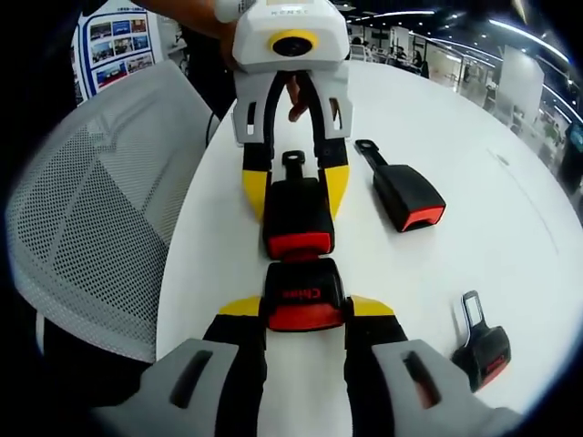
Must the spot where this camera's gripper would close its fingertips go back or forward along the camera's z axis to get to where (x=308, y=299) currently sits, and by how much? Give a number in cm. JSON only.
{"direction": "back", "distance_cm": 2.3}

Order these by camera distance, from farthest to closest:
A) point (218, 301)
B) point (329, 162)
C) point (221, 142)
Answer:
point (221, 142), point (329, 162), point (218, 301)

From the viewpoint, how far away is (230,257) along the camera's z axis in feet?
0.51

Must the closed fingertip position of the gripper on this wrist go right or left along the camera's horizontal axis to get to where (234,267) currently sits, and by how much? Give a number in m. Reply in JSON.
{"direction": "left", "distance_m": 0.056}

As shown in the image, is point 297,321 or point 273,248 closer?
point 297,321

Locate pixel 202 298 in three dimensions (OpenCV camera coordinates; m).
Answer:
(-0.077, 0.067, 0.132)

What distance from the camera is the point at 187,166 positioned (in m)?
0.27

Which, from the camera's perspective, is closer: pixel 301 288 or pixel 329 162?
pixel 301 288

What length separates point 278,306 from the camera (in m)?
0.10

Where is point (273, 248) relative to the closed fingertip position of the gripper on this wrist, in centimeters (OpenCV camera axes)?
(-2.1, -3.8, 0.7)

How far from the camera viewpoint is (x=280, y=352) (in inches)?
4.11

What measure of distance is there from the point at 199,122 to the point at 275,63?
28.7cm

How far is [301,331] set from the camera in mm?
108

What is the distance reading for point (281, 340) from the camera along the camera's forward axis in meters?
0.11

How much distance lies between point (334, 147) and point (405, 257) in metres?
0.11

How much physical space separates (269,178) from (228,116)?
328 mm

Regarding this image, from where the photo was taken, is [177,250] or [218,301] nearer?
[218,301]

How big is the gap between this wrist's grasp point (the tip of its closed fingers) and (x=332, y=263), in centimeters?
3.5

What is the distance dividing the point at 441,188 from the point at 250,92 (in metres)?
0.23

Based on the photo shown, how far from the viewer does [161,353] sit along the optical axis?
9.6 cm

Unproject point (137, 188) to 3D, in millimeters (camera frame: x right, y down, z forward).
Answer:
(-201, -33, 177)

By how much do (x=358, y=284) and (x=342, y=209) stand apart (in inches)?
2.93

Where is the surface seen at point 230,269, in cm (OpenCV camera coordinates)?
(-5.6, 4.5, 14.8)

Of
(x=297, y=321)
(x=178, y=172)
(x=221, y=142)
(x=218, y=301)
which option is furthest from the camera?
(x=221, y=142)

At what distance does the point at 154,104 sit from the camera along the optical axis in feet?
0.69

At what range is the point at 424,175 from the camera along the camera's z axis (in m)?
0.21

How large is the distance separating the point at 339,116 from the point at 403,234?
4.58 inches
